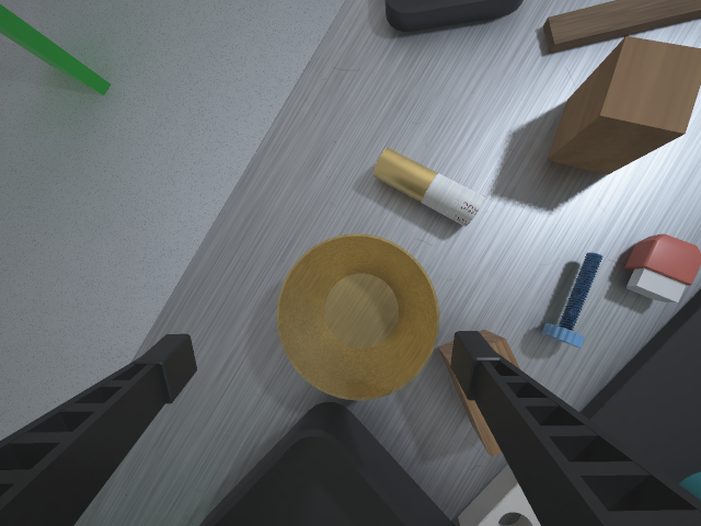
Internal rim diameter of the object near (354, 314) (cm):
9.0
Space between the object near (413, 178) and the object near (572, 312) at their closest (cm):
6.7
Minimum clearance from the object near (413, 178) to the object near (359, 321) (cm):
4.2
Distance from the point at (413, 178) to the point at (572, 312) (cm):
12.2
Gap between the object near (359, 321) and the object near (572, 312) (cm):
6.8
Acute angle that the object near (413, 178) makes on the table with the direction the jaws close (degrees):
33
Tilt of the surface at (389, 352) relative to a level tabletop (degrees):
56
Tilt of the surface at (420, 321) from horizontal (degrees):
58
